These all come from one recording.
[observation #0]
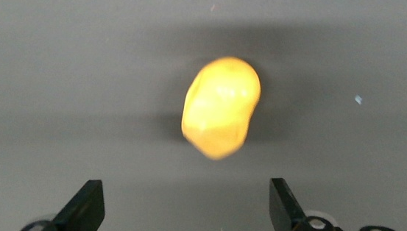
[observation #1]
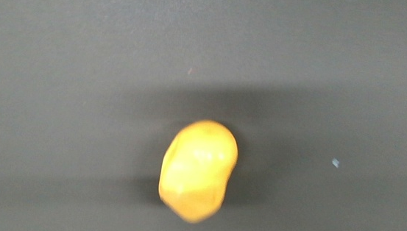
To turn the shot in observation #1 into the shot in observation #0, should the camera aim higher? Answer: no
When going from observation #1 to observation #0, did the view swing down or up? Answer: down
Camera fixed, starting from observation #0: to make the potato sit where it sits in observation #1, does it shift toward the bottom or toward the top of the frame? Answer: toward the bottom
